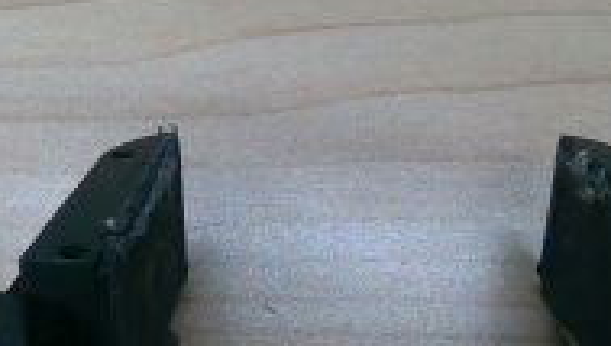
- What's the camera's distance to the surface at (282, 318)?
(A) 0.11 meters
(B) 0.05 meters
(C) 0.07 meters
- A
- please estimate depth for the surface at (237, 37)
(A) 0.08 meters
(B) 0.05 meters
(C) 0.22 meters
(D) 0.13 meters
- D
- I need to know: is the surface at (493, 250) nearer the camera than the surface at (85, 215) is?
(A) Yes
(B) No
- B
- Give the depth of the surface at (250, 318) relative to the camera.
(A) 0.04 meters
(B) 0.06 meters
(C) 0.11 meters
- C
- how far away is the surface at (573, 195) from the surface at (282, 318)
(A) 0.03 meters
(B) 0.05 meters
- B
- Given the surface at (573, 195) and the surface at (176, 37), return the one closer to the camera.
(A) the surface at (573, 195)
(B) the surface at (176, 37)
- A
